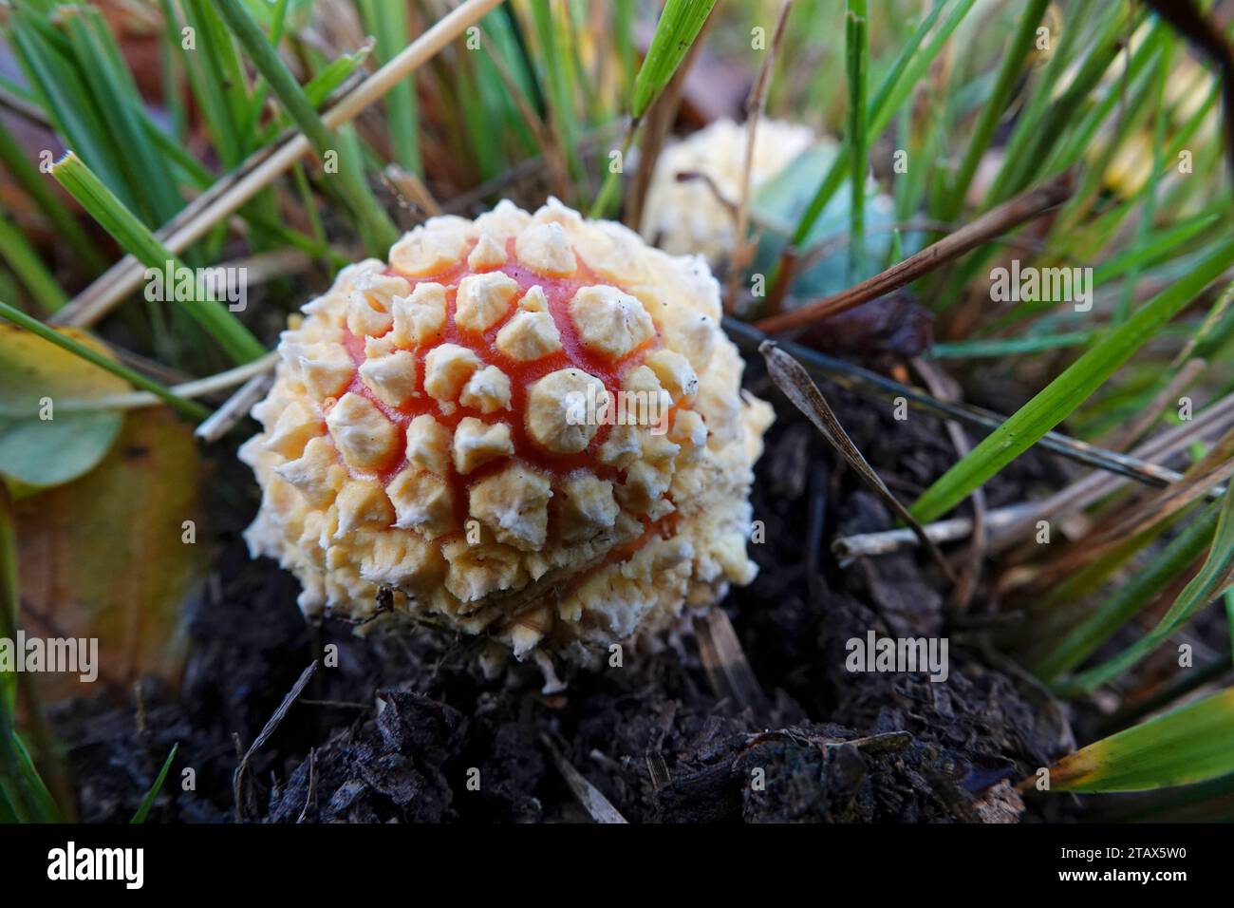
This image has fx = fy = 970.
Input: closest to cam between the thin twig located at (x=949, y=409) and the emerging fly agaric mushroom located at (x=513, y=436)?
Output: The emerging fly agaric mushroom
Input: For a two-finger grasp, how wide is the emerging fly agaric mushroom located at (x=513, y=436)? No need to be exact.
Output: 5 cm
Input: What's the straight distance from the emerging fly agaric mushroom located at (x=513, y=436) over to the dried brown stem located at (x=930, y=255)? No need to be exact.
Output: 4 cm
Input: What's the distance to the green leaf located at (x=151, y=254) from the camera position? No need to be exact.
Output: 10 cm
